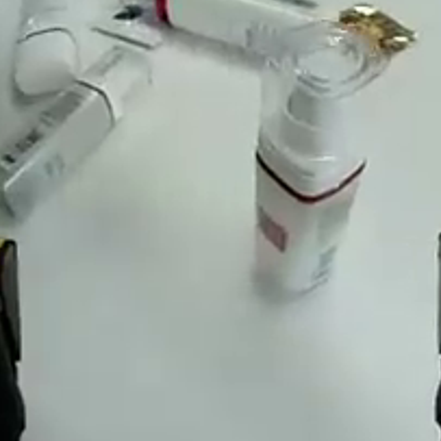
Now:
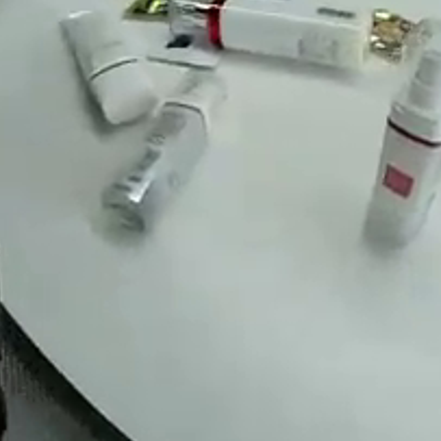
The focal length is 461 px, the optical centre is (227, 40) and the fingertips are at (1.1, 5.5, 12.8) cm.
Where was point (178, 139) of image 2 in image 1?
[67, 123]
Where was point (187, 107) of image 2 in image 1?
[93, 88]
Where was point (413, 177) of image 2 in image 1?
[289, 230]
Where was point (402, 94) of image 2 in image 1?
[273, 128]
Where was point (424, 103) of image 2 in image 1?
[302, 144]
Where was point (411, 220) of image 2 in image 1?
[296, 275]
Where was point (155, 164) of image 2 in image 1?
[36, 146]
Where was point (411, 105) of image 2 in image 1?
[283, 145]
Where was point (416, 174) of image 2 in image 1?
[292, 228]
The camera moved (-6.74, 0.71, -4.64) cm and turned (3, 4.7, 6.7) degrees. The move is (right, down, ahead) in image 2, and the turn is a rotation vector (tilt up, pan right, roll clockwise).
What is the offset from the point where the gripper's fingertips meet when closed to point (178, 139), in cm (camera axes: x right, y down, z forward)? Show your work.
Same point in image 1: (67, 123)
Lens distortion: significant, but it mostly cancels in the depth
With the camera's turn undone = (67, 123) rotated by (-3, -4.7, -6.7) degrees = (34, 173)
Shift in x = 34 - 178 = -144 px
Pixels from centre = 34 - 227 = -193 px
Depth = (focal length * move right - pixels from centre * move ahead) / shift = (461 * (-6.74) - (-193) * (-4.64)) / (-144) = (-3107.14 - 895.52) / (-144) = -4002.66 / (-144) = 27.8 cm
Right of the camera = (x - centre x) * depth / focal length = (178 - 227) * 27.8 / 461 = -3.0 cm
Down from the camera = (y - centre y) * depth / focal length = (139 - 40) * 27.8 / 461 = 6.0 cm
From the fingertips = (right, down, depth) - fingertips = (-3.0, 6.0, 27.8) - (1.1, 5.5, 12.8) = (-4.1, 0.5, 15.0) cm
If I closed now, would that point be between the fingertips? no
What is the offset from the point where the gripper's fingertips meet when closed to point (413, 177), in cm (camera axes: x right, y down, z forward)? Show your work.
Same point in image 1: (289, 230)
Lens distortion: too large to triangulate
Depth ~ 18.6 cm
Right of the camera ~ 8.3 cm
Down from the camera ~ 6.0 cm
From the fingertips = (right, down, depth) - fingertips = (8.3, 6.0, 18.6) - (1.1, 5.5, 12.8) = (7.2, 0.5, 5.8) cm
If I closed now, would that point be between the fingertips? no
